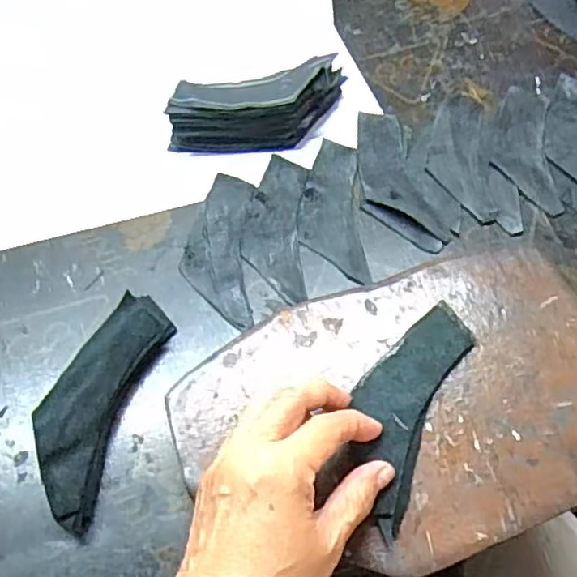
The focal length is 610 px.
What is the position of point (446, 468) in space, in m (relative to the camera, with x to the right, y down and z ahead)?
(0.089, 0.102, 0.347)

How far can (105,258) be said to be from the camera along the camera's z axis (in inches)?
17.71

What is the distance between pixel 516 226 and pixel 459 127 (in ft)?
0.344

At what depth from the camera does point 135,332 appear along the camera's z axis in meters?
0.399

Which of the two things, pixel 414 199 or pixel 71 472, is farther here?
pixel 414 199

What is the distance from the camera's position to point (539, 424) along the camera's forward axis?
35.9cm

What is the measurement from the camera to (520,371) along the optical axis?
1.238ft

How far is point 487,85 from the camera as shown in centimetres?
53.8

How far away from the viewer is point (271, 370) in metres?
0.382

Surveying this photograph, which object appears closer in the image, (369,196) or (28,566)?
(28,566)

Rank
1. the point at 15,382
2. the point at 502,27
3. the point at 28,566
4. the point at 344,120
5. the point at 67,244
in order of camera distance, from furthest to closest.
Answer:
the point at 502,27
the point at 344,120
the point at 67,244
the point at 15,382
the point at 28,566

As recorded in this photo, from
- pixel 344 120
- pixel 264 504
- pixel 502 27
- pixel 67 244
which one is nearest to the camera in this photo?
pixel 264 504

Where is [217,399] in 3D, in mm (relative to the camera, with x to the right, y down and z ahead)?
(-43, 67, 373)

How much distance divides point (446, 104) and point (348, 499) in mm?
355

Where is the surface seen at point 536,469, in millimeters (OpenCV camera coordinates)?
(139, 102, 345)

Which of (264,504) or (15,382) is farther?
(15,382)

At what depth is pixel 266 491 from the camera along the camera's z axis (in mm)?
281

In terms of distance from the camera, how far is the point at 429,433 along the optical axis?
1.173ft

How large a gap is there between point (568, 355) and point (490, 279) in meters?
0.069

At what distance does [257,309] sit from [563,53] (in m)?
0.378

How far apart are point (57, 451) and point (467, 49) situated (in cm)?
48.4

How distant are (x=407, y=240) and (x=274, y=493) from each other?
9.25 inches

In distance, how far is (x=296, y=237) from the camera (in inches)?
17.99
